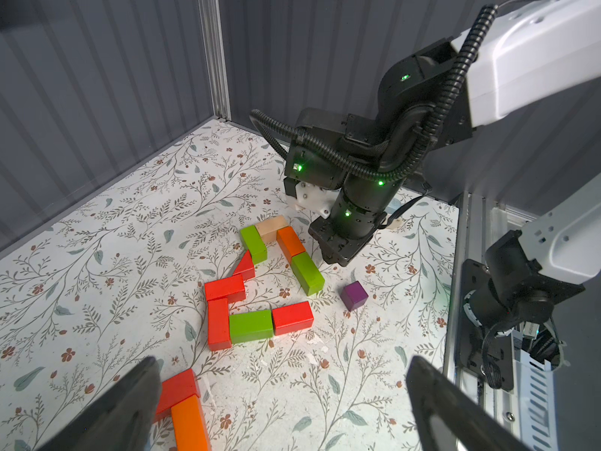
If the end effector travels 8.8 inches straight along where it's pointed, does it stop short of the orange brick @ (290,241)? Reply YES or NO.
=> YES.
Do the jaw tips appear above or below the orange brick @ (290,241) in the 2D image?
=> Below.
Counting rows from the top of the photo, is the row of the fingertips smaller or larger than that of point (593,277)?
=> Larger.
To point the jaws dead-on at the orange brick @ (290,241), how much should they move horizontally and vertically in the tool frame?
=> Right 1.5 centimeters, then down 14.3 centimeters.
